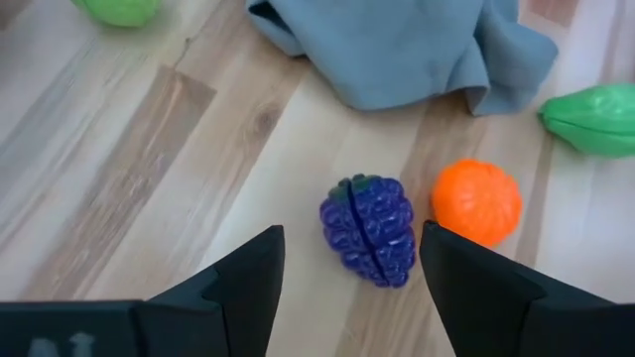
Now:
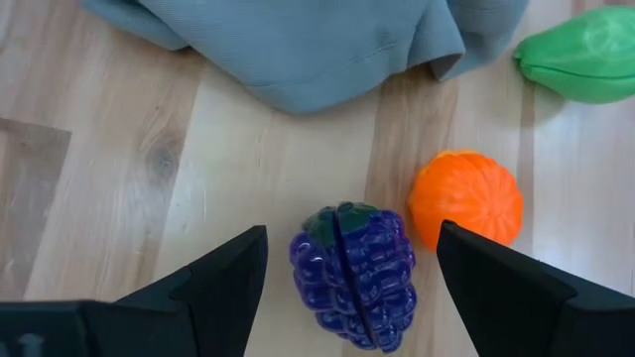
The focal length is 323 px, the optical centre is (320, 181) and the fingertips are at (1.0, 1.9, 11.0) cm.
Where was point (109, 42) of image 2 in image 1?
[253, 46]
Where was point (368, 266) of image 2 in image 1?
[374, 216]
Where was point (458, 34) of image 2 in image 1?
[485, 72]
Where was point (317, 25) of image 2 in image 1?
[389, 52]
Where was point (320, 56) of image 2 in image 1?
[387, 72]
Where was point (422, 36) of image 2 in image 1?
[459, 69]
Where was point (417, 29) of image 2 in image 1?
[456, 64]
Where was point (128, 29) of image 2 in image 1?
[267, 35]
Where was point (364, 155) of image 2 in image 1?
[404, 153]
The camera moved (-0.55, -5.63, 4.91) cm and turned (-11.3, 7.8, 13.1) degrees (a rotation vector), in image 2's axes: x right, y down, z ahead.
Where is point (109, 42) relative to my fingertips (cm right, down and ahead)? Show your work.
In image 1: (253, 46)
Lens distortion: small
With the camera's turn undone = (253, 46) rotated by (11.3, -7.8, -13.1) degrees = (153, -17)
Shift in y = -17 - 42 = -59 px
Pixels from centre = -17 - 181 = -198 px
Depth = (focal length * move down - pixels from centre * move ahead) / shift = (323 * (-5.63) - (-198) * 4.91) / (-59) = (-1818.49 - (-972.18)) / (-59) = -846.31 / (-59) = 14.3 cm
Right of the camera: about -9.5 cm
Down from the camera: about -6.3 cm
Offset = (right, down, depth) - fingertips = (-9.5, -6.3, 14.3) - (1.0, 1.9, 11.0) = (-10.5, -8.2, 3.3) cm
Between the fingers? no
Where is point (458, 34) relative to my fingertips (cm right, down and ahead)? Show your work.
In image 1: (485, 72)
Lens distortion: small
With the camera's turn undone = (485, 72) rotated by (11.3, -7.8, -13.1) degrees = (410, -29)
Shift in y = -29 - 34 = -63 px
Pixels from centre = -29 - 181 = -210 px
Depth = (focal length * move down - pixels from centre * move ahead) / shift = (323 * (-5.63) - (-210) * 4.91) / (-63) = (-1818.49 - (-1031.1)) / (-63) = -787.39 / (-63) = 12.5 cm
Right of the camera = (x - centre x) * depth / focal length = (458 - 320) * 12.5 / 323 = 5.3 cm
Down from the camera = (y - centre y) * depth / focal length = (34 - 181) * 12.5 / 323 = -5.7 cm
Offset = (right, down, depth) - fingertips = (5.3, -5.7, 12.5) - (1.0, 1.9, 11.0) = (4.3, -7.6, 1.5) cm
Between the fingers? no
